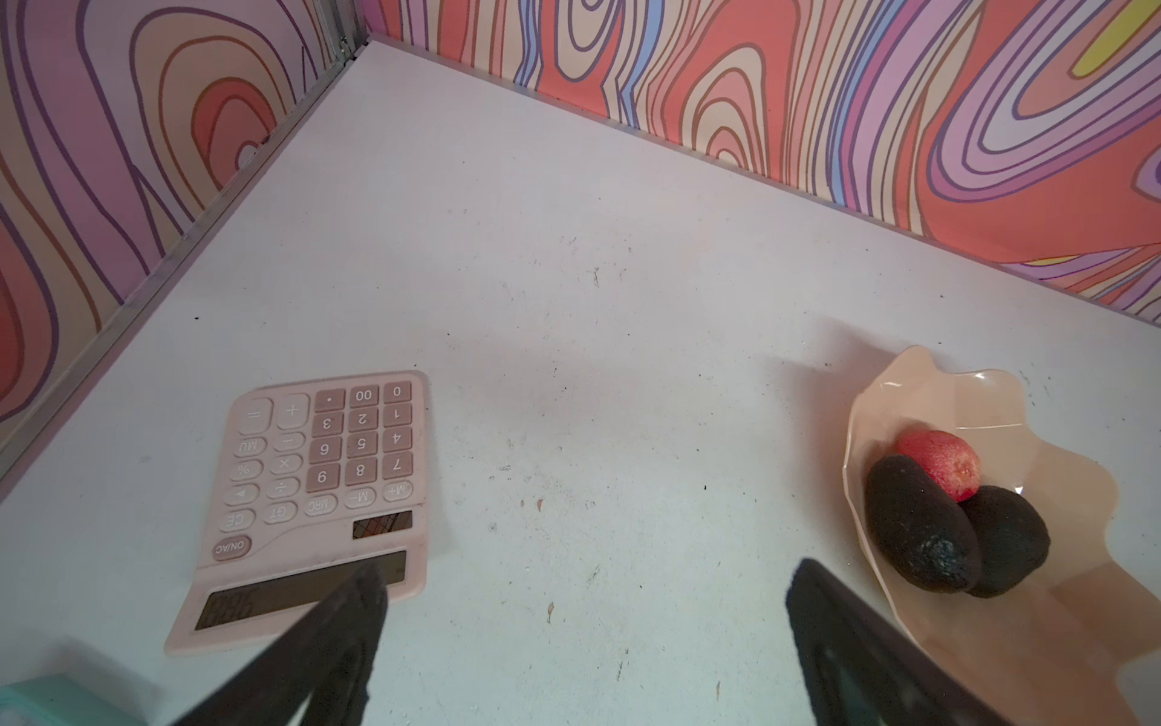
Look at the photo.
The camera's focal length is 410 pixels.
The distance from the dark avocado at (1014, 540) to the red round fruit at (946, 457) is 2.5 in.
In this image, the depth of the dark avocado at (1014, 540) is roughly 11.7 in.
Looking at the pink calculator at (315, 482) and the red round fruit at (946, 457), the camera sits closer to the pink calculator.
